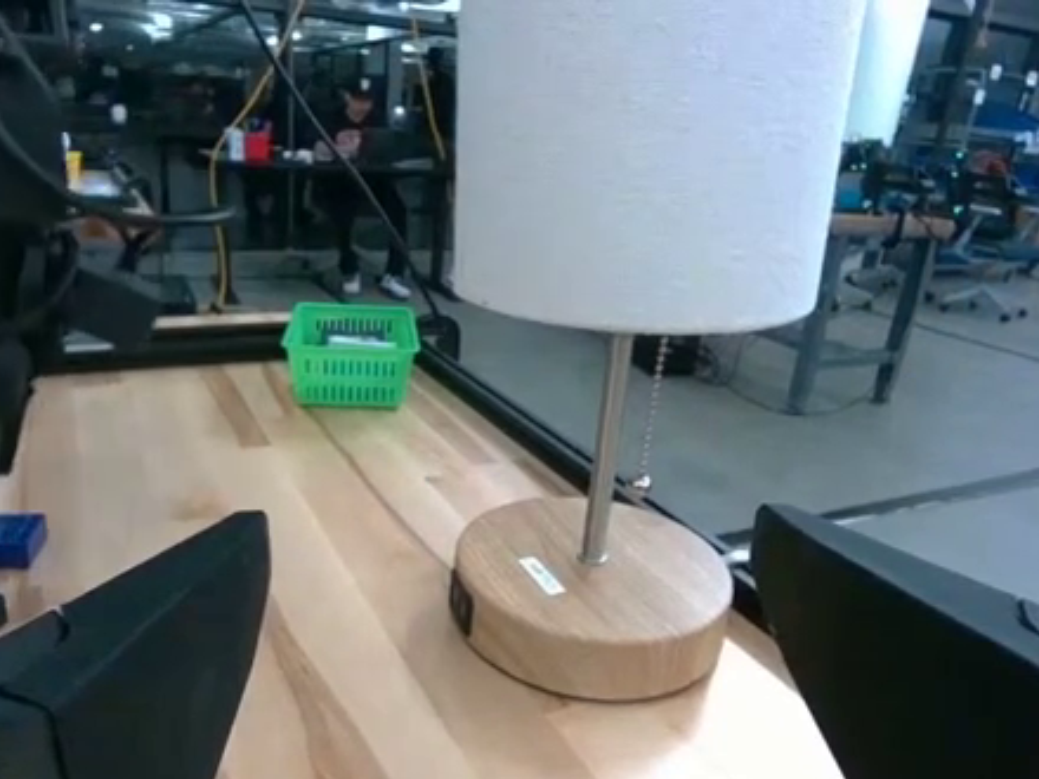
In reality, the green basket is 0.103 m wide.
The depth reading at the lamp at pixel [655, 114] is 0.251 m.
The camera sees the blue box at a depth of 0.400 m.
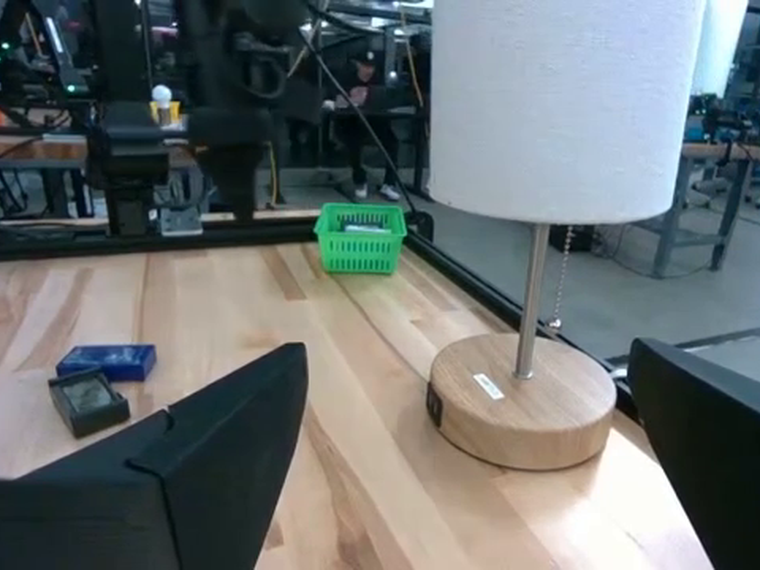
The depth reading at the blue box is 0.400 m.
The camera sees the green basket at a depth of 0.642 m.
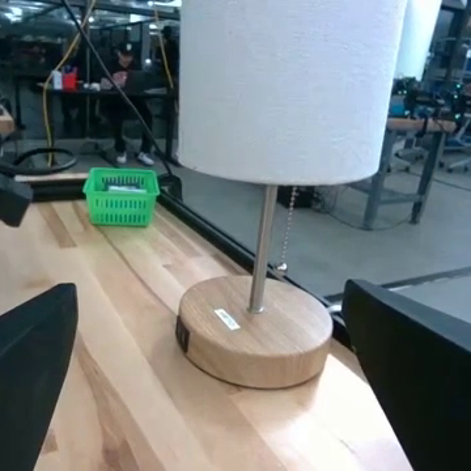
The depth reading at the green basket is 0.642 m.
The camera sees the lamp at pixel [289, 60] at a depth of 0.250 m.
